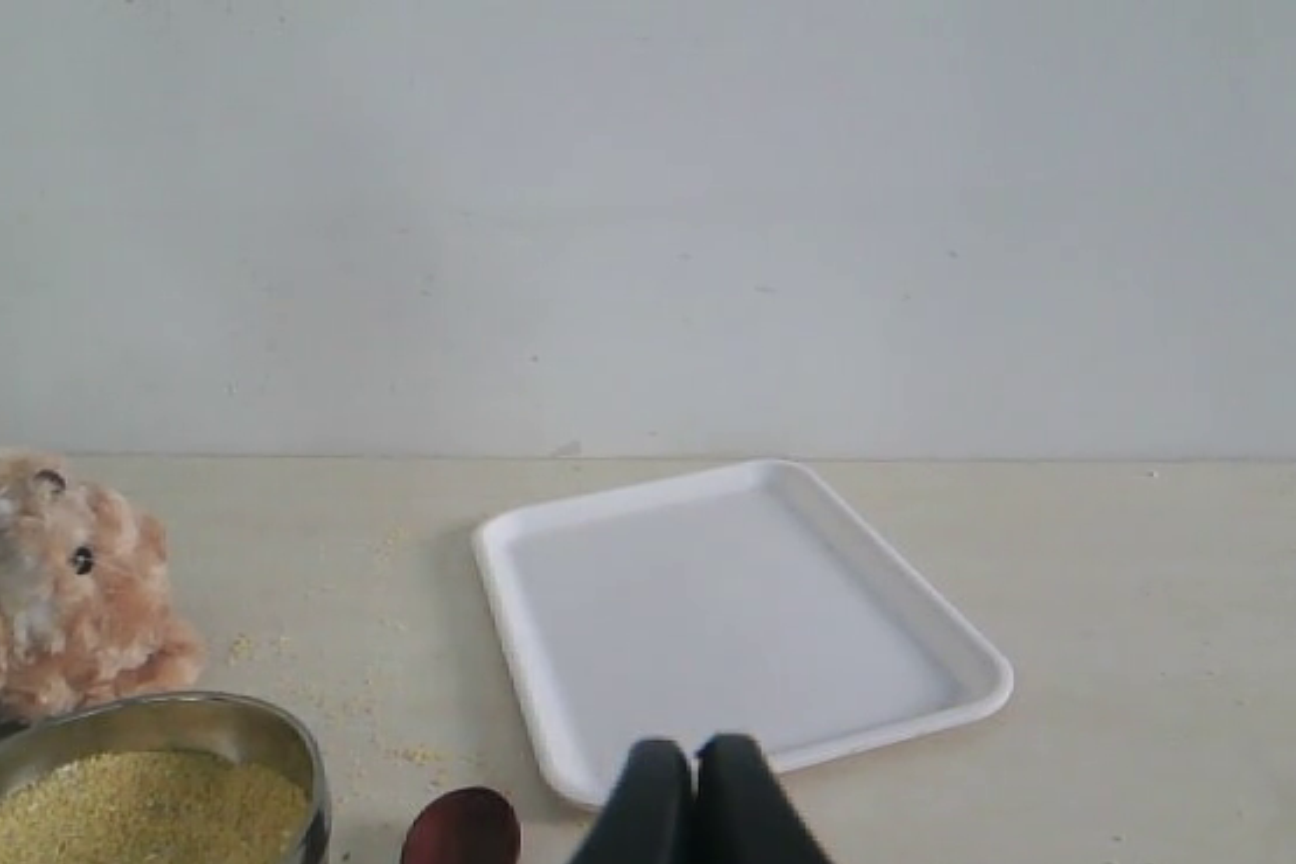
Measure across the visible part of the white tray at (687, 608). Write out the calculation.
Real size ~ 19.6 cm
Opposite edges: (509, 669), (925, 584)
Size in the image = sqrt((925 - 509)**2 + (669 - 584)**2) = 425 px
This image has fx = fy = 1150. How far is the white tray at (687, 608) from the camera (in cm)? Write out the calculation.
Depth = focal length * real size / size in the image = 1150 * 19.6 / 425 = 53.0 cm
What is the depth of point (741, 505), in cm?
64.9
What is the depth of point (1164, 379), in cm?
64.1
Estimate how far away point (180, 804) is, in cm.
39.2
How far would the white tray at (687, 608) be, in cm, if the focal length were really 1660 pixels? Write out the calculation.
Depth = focal length * real size / size in the image = 1660 * 19.6 / 425 = 76.6 cm
